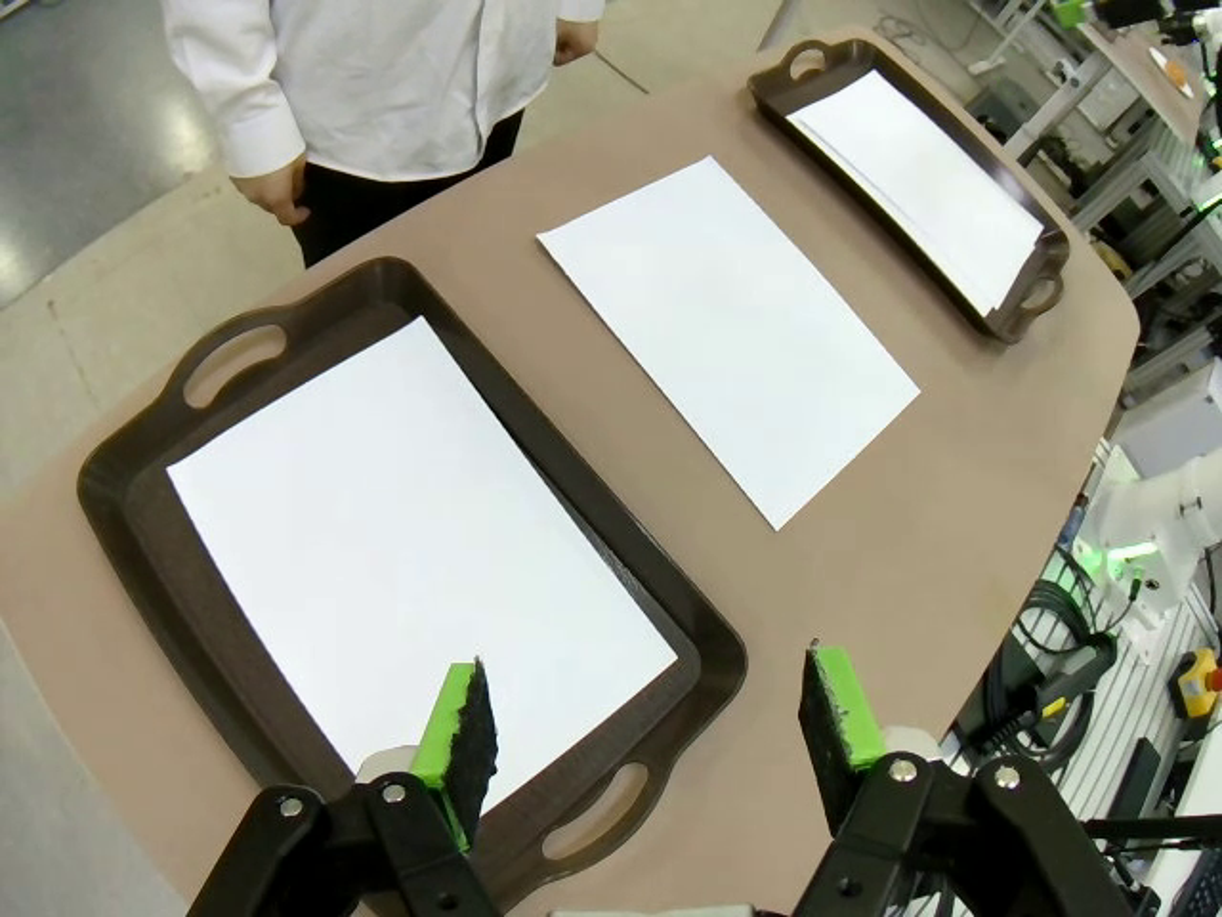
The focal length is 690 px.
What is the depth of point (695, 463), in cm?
50.0
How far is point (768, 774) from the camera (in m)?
0.44
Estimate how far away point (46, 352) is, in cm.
117.8
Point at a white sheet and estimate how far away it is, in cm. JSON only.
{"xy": [978, 234], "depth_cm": 68.1}
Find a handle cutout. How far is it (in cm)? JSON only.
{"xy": [260, 344], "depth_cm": 43.9}
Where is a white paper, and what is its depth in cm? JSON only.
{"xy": [766, 362], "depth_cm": 54.5}
